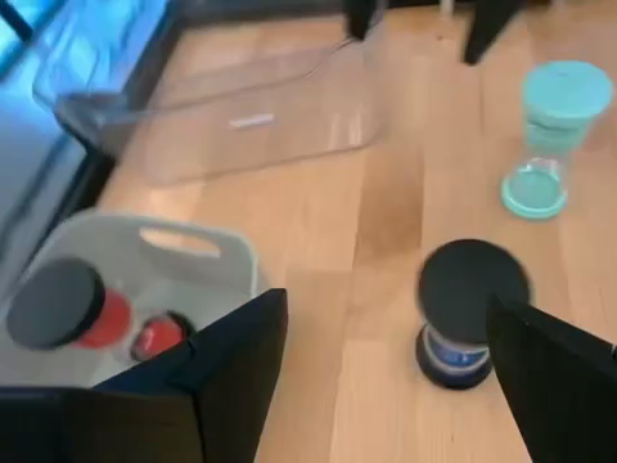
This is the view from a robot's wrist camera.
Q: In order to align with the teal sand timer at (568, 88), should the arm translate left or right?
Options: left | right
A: right
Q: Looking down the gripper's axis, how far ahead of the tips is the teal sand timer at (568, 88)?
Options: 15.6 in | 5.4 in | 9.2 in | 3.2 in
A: 5.4 in
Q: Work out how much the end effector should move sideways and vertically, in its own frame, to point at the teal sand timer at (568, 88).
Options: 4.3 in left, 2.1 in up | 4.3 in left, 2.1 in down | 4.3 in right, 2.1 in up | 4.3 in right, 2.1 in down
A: 4.3 in right, 2.1 in up
